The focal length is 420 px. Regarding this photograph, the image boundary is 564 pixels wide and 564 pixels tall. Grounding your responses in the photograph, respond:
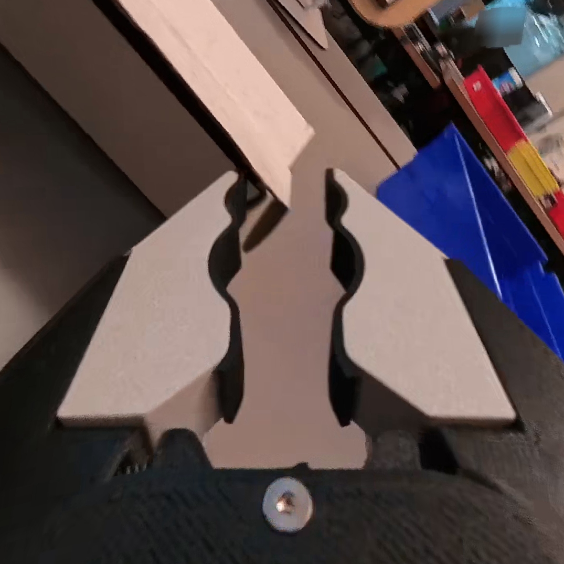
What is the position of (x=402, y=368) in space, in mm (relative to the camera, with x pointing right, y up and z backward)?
(20, -13, -73)

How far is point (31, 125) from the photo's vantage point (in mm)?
174

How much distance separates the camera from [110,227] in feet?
0.611

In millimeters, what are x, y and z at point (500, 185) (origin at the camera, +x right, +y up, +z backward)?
(1004, 453, -1878)

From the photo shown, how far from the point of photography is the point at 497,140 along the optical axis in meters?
1.776

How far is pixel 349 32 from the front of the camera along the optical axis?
2.745 metres

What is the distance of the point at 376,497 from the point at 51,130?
19.3 centimetres

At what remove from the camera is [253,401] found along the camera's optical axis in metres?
0.212

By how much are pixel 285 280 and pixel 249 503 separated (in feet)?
0.711

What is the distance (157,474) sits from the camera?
58 mm

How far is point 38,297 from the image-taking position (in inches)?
6.03

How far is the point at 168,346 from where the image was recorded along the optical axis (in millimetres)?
76

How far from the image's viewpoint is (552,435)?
6.5 cm

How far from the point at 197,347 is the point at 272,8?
1.743 ft

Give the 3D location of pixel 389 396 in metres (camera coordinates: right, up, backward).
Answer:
(0.017, -0.017, -0.070)
